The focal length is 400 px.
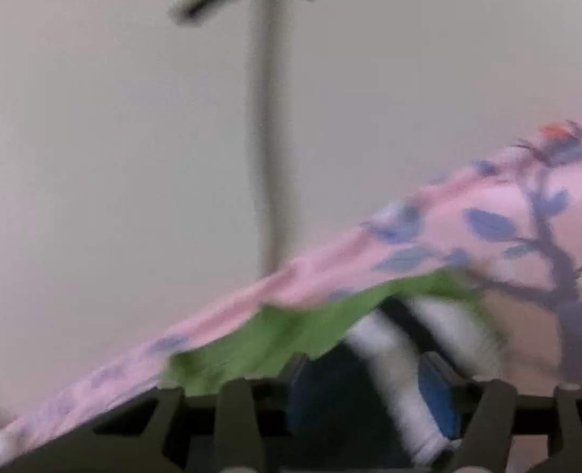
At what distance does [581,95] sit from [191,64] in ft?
1.070

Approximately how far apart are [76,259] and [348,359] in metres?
0.337

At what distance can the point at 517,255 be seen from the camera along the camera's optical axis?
0.722 ft

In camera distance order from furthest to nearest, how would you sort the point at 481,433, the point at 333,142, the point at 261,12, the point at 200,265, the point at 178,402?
the point at 200,265, the point at 333,142, the point at 261,12, the point at 178,402, the point at 481,433

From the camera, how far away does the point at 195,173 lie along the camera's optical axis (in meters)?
0.335

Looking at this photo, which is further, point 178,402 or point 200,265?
point 200,265

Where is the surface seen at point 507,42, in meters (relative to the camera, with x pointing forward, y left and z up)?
(0.252, -0.163, 0.158)

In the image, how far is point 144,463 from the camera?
56 mm

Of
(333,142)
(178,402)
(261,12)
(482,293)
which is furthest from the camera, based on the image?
(333,142)

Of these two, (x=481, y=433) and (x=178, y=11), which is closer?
(x=481, y=433)

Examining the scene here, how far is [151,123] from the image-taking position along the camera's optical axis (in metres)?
0.318

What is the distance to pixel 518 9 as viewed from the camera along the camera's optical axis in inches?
9.35

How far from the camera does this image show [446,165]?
30.4 cm

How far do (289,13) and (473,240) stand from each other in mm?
219

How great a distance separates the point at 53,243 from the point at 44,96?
0.525ft

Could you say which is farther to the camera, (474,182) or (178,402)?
(474,182)

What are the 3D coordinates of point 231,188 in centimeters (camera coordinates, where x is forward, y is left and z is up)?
(33.8, 5.2, 4.1)

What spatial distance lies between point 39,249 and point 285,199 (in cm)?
29.7

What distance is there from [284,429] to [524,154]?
27.7cm

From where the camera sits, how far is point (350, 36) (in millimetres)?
271

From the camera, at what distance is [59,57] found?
29.6 cm

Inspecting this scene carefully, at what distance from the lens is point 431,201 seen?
12.17 inches

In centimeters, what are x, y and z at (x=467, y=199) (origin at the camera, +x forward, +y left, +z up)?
(29.3, -13.9, 3.2)
